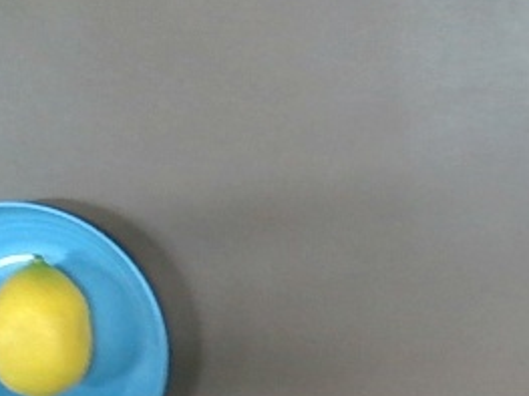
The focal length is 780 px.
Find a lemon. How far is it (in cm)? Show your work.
Position in the image: (37, 330)
Endpoints: (2, 284), (75, 383)
Apparent span = sqrt((75 - 2)**2 + (383 - 284)**2) = 123 px
True span ~ 7.7 cm
Distance from the camera = focal length * true span / apparent span = 780 * 7.7 / 123 = 48.8 cm
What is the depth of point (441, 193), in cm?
51.6
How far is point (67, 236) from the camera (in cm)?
52.2
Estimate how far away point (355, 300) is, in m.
0.532
